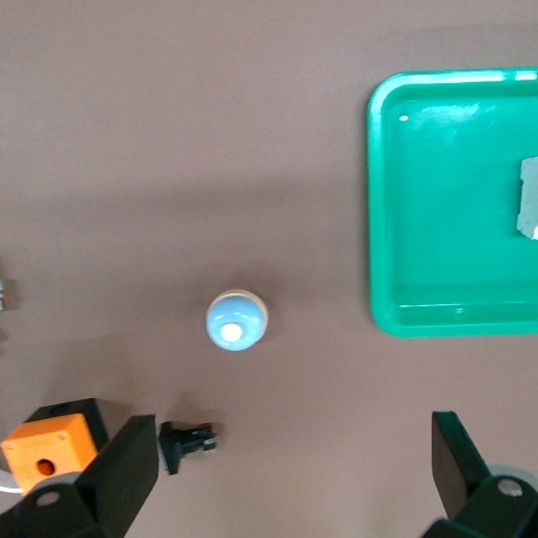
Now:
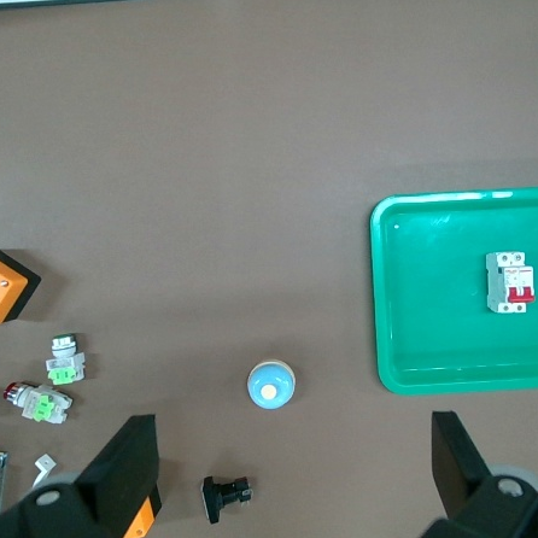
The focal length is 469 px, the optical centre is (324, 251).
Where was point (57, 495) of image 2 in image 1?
on the gripper
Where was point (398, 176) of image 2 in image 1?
[410, 45]
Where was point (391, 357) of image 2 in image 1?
[388, 292]
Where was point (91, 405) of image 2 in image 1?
[17, 341]
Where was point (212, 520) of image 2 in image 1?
[171, 471]
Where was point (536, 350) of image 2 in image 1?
out of view
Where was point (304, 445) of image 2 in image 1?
[279, 390]
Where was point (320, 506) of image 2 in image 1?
[298, 455]
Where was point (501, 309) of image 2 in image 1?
[537, 234]
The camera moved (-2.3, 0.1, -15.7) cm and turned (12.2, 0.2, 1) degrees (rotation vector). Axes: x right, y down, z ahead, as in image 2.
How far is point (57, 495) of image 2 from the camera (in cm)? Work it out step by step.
Match in image 1: it moves with the camera, so can't triangulate
Depth by eye: about 10.4 cm
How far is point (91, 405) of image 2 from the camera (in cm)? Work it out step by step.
Match in image 1: (17, 341)
Lens distortion: small
With the camera's turn undone = (17, 341) rotated by (-12.2, -0.2, -1) degrees = (-4, 457)
Disparity in x = -4 - 91 = -95 px
Pixels from centre = -4 - 324 = -328 px
Depth = (focal length * move right - pixels from centre * move ahead) / disparity = (469 * (-2.3) - (-328) * (-15.7)) / (-95) = (-1078.7 - 5149.6) / (-95) = -6228.3 / (-95) = 65.6 cm
